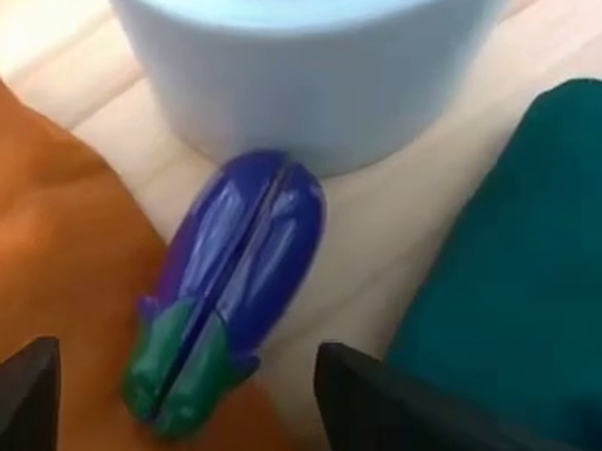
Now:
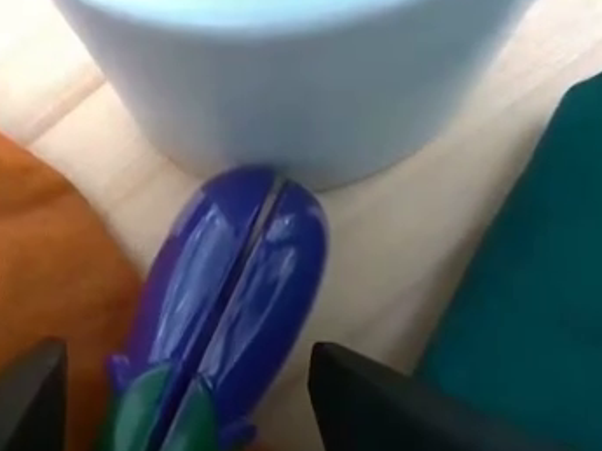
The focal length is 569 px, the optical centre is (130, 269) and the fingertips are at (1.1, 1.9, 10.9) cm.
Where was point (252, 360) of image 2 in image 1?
[258, 306]
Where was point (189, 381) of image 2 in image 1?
[207, 318]
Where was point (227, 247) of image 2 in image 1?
[240, 217]
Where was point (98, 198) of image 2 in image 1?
[128, 178]
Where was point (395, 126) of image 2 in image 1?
[386, 123]
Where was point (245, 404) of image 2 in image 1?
[252, 339]
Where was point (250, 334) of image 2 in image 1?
[257, 286]
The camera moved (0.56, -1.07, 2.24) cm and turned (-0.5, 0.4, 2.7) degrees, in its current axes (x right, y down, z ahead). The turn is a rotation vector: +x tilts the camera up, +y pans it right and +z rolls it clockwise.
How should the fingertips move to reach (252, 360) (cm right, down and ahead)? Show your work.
Match in image 1: (258, 306)
Lens distortion: small
With the camera's turn undone = (258, 306) rotated by (0.5, -0.4, -2.7) degrees = (255, 295)
Shift in y = 295 - 360 = -65 px
Pixels from centre = 295 - 269 = 26 px
Depth = (focal length * move down - pixels from centre * move ahead) / shift = (569 * (-1.07) - 26 * 2.24) / (-65) = (-608.83 - 58.24) / (-65) = -667.07 / (-65) = 10.3 cm
Right of the camera = (x - centre x) * depth / focal length = (252 - 130) * 10.3 / 569 = 2.2 cm
Down from the camera = (y - centre y) * depth / focal length = (360 - 269) * 10.3 / 569 = 1.6 cm
From the fingertips = (right, down, depth) - fingertips = (2.2, 1.6, 10.3) - (1.1, 1.9, 10.9) = (1.1, -0.3, -0.6) cm
Is that point where the fingertips would close? yes
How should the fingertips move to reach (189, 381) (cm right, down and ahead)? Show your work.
Match in image 1: (207, 318)
Lens distortion: small
With the camera's turn undone = (207, 318) rotated by (0.5, -0.4, -2.7) degrees = (205, 309)
Shift in y = 309 - 381 = -72 px
Pixels from centre = 309 - 269 = 40 px
Depth = (focal length * move down - pixels from centre * move ahead) / shift = (569 * (-1.07) - 40 * 2.24) / (-72) = (-608.83 - 89.6) / (-72) = -698.43 / (-72) = 9.7 cm
Right of the camera = (x - centre x) * depth / focal length = (189 - 130) * 9.7 / 569 = 1.0 cm
Down from the camera = (y - centre y) * depth / focal length = (381 - 269) * 9.7 / 569 = 1.9 cm
From the fingertips = (right, down, depth) - fingertips = (1.0, 1.9, 9.7) - (1.1, 1.9, 10.9) = (-0.1, 0.0, -1.2) cm
Is that point where the fingertips would close? yes
